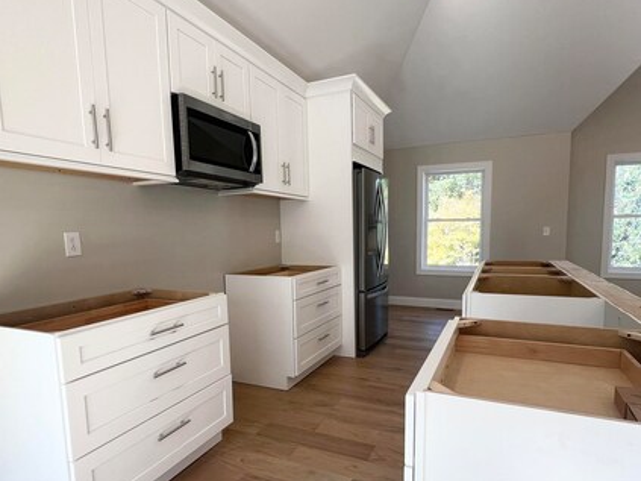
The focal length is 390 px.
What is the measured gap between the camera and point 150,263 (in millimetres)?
2234

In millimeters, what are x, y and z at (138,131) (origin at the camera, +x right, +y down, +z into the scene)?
(-796, -468, 1780)

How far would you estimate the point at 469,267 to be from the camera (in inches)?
209

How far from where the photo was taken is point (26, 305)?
1.63 m

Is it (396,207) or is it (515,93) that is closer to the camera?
(515,93)

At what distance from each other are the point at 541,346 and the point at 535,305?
63cm

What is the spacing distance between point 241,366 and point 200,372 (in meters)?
1.07

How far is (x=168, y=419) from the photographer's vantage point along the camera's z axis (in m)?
1.61

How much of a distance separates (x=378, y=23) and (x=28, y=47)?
270cm

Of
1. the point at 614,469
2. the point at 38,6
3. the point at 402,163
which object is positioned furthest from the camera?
the point at 402,163

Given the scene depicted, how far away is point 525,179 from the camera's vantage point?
502 centimetres

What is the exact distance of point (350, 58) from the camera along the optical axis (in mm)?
3445

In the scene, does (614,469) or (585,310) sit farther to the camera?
(585,310)

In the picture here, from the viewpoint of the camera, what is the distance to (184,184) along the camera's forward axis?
7.55 feet

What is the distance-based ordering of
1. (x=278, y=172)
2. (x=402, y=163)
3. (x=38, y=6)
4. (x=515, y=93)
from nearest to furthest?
(x=38, y=6), (x=278, y=172), (x=515, y=93), (x=402, y=163)

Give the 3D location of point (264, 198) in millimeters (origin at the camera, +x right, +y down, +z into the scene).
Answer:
(-455, -331, 3268)

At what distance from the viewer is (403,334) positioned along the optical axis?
13.4 ft

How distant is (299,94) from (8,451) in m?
2.80

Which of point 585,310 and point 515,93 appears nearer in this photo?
point 585,310

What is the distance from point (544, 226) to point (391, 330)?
8.02 feet

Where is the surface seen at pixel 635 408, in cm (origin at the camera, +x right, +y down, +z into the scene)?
(61, 32, 71)

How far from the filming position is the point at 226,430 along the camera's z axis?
2122 millimetres

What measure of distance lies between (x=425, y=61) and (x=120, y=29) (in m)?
3.39
